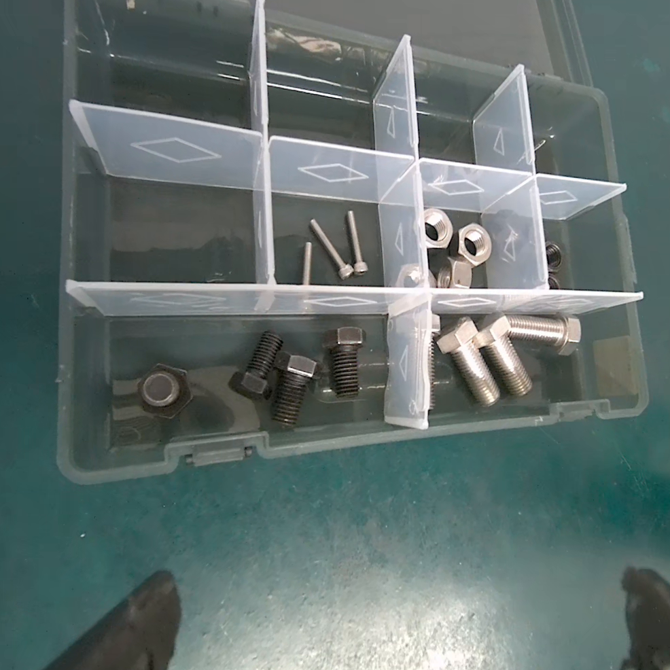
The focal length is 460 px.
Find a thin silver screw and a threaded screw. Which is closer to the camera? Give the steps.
Thin silver screw: pixel (361, 267), depth ≈ 26.0 cm
Threaded screw: pixel (342, 341), depth ≈ 23.5 cm
Comparison: 23.5 < 26.0
Closer to the camera: threaded screw
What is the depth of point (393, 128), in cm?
25.5
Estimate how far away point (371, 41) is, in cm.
24.2
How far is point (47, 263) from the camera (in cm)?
21.0
